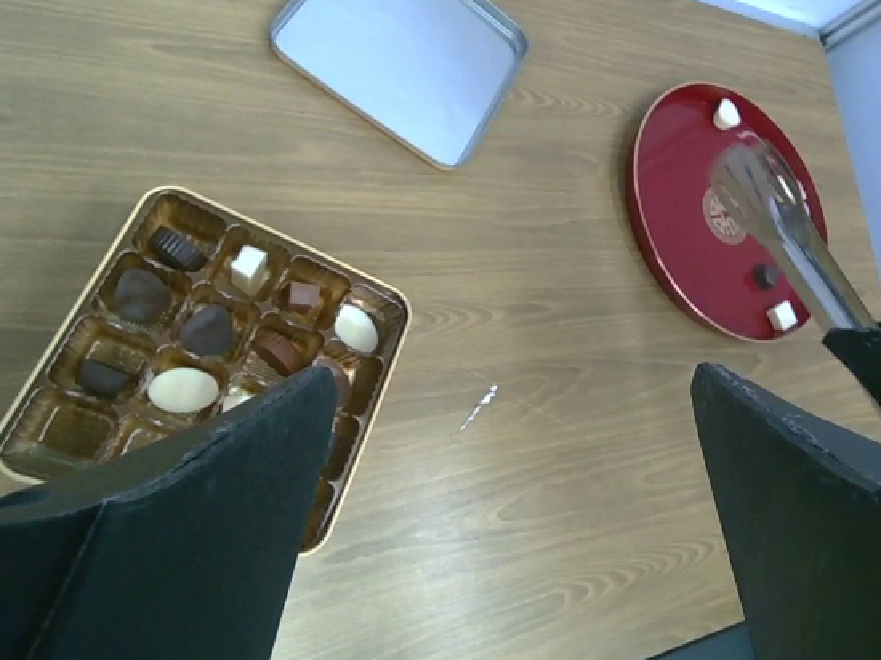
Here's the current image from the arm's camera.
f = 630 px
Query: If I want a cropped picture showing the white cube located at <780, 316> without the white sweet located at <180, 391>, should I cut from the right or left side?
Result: left
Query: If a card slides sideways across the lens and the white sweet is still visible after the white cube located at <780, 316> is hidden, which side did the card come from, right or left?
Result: right
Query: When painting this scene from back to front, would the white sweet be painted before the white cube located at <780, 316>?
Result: no
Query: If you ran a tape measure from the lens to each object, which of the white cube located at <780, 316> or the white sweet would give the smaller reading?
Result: the white sweet
